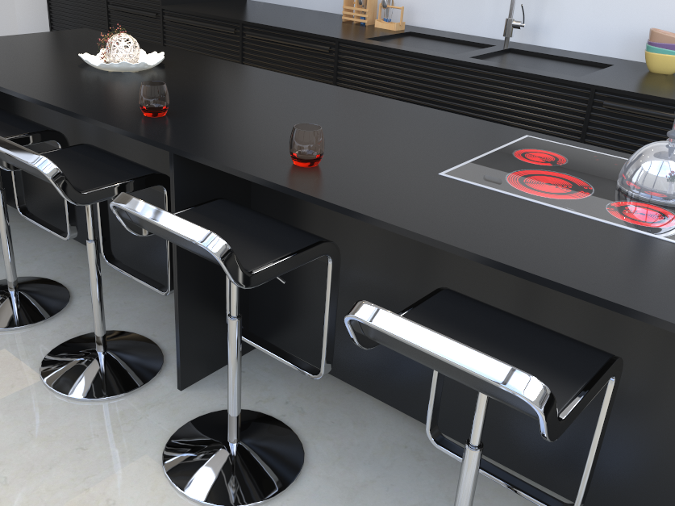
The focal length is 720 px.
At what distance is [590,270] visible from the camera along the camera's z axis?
4.85ft

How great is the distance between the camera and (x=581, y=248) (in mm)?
1577

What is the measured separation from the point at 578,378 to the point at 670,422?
54 centimetres

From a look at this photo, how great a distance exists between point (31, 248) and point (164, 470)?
65.9 inches

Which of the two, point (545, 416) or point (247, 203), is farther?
point (247, 203)

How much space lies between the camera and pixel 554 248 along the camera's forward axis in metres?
1.56

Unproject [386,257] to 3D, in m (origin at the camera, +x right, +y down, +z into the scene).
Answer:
(0.14, 0.01, 2.09)

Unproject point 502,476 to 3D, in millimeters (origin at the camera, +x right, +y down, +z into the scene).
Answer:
(390, 531, 1724)

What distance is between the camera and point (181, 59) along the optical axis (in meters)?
3.17

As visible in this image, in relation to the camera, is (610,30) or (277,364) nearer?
(277,364)

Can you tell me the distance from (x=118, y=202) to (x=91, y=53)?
179 cm

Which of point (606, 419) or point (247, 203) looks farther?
point (247, 203)

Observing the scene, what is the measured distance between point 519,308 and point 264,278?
0.68 metres

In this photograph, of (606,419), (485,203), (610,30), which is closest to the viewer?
(606,419)

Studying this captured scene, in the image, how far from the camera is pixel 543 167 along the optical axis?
2.07 metres

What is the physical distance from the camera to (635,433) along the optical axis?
1777 millimetres

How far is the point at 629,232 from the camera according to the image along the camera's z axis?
1674 mm

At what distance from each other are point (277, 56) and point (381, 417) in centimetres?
263

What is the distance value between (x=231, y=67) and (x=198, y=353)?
1.32 meters

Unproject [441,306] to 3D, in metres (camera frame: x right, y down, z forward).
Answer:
(0.22, 0.11, 1.54)

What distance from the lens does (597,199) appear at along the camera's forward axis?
1.85 metres

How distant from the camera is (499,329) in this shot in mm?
1466

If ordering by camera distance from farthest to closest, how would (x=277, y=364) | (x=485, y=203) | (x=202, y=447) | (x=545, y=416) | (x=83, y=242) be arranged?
(x=83, y=242) → (x=277, y=364) → (x=202, y=447) → (x=485, y=203) → (x=545, y=416)
